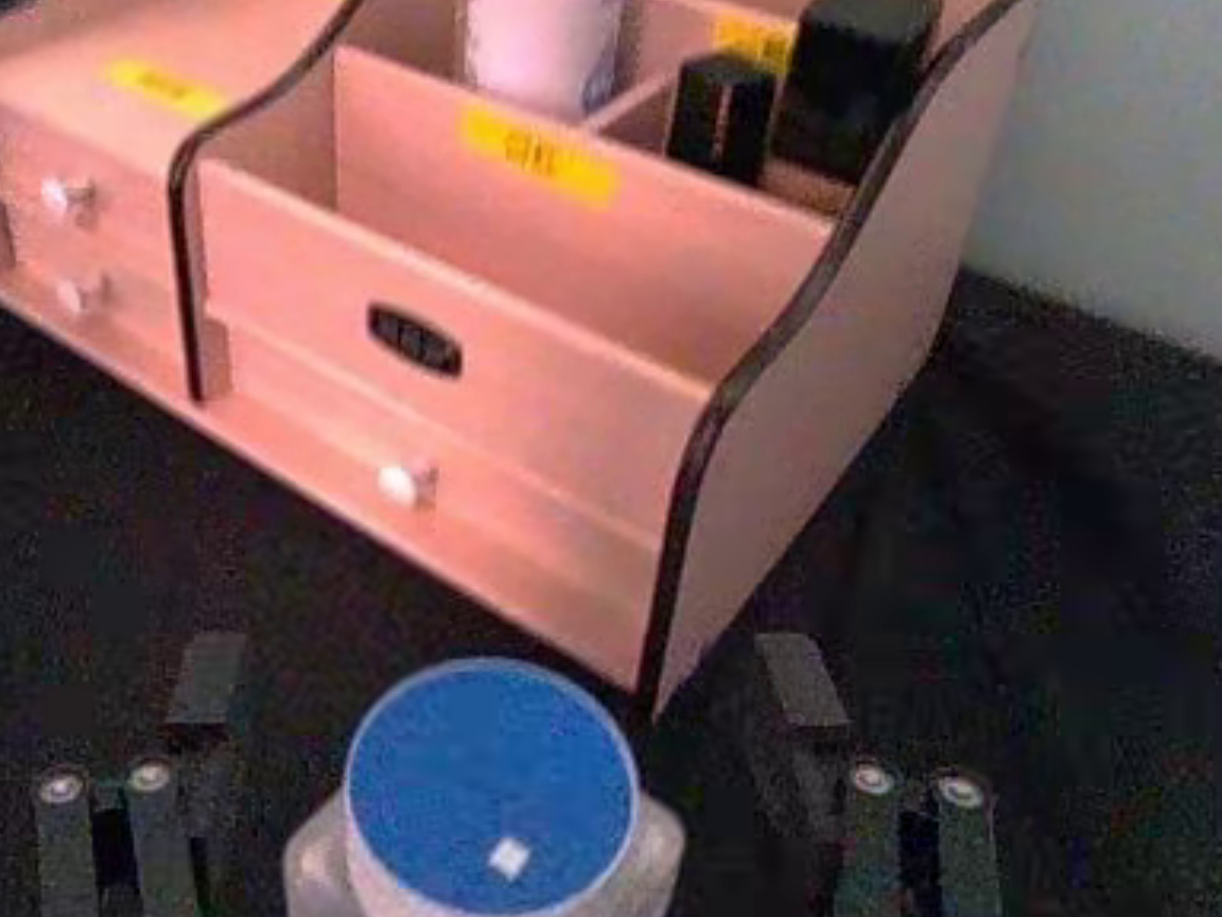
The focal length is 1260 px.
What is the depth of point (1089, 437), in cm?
39.1
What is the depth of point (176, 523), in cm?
35.6
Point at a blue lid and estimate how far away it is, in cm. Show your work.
Pixel: (494, 784)
Edges: (348, 788), (634, 788)
Size in pixels = 634 − 348 = 286 px
Real size ≈ 5.2 cm
Distance from the camera = focal length × real size ÷ size in pixels = 1260 × 5.2 ÷ 286 = 22.9 cm
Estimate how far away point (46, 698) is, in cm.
30.6
